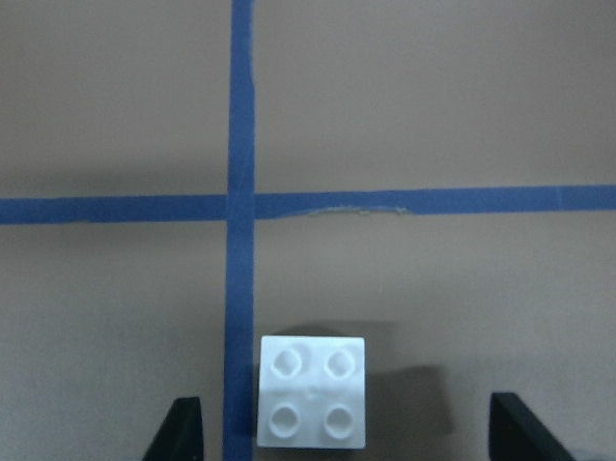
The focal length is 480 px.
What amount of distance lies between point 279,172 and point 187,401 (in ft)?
0.281

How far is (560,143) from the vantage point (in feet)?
0.600

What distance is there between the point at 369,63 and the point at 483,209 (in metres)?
0.072

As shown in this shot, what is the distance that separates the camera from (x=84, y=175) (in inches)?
7.05

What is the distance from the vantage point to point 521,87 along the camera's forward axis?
7.42 inches

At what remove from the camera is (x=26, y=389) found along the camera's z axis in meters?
0.161

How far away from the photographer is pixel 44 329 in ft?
0.545

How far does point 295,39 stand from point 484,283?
0.390 feet

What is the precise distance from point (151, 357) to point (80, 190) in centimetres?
6.8

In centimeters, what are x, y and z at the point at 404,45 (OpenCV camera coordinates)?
(3.9, -7.4, 19.3)

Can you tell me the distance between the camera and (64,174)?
0.179m

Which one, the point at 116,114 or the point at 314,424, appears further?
the point at 116,114

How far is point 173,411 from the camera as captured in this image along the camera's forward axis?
0.135 m

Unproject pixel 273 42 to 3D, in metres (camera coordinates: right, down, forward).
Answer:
(-0.014, -0.075, 0.193)

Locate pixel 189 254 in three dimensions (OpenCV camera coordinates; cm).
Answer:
(-4.3, 0.9, 17.2)

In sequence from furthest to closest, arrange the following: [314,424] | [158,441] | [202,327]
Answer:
[202,327] > [314,424] > [158,441]

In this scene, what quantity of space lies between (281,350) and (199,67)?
0.379 ft

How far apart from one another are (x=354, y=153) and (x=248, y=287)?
0.064 m

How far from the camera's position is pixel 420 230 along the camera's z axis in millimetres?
175

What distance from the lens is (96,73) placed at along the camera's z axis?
18.9 centimetres

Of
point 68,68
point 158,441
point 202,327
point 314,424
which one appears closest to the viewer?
point 158,441

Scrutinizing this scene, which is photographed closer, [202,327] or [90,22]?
[202,327]
